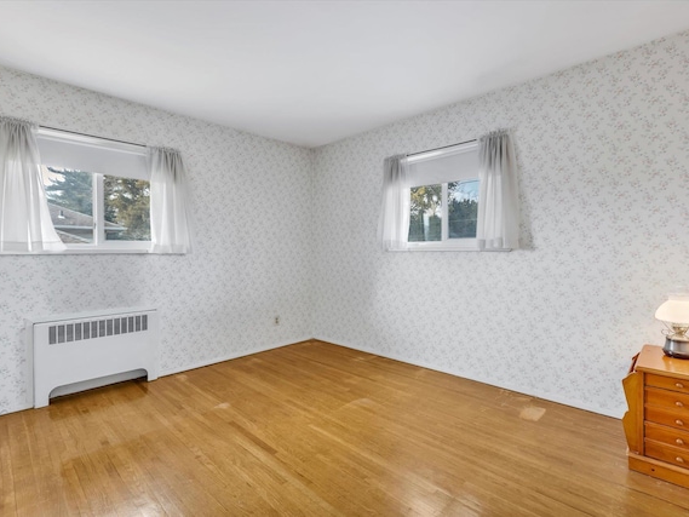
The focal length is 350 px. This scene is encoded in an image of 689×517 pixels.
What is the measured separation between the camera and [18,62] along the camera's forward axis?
2.60 m

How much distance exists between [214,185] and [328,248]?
161 centimetres

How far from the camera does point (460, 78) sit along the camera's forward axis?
9.34 feet

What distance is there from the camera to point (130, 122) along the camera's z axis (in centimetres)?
326

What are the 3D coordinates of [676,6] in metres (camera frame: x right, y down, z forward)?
(1.93, -1.47, 2.02)

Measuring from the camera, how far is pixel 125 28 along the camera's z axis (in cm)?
221

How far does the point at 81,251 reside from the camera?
299 centimetres

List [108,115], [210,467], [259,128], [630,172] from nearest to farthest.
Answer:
[210,467] < [630,172] < [108,115] < [259,128]

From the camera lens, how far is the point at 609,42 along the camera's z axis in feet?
7.80

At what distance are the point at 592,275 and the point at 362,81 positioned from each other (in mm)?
2357

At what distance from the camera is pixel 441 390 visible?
305 centimetres

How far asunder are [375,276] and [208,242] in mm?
1891

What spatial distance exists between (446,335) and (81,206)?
351cm

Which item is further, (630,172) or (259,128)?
(259,128)

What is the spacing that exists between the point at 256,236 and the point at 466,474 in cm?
323

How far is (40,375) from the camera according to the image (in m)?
2.74

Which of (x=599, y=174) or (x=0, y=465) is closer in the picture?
(x=0, y=465)

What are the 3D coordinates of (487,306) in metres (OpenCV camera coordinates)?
(1.30, 0.44, 3.19)

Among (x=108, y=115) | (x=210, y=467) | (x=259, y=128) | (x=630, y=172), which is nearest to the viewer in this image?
(x=210, y=467)

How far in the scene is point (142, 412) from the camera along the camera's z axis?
105 inches

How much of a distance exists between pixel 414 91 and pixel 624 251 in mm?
2074

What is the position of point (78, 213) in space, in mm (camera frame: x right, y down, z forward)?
(-2276, -383, 3059)

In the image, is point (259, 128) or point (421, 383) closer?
point (421, 383)
